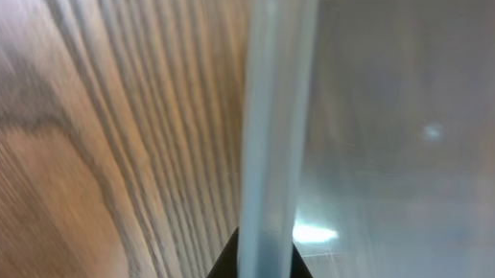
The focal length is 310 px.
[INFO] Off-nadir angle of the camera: 25°
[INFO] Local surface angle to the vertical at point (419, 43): 90°
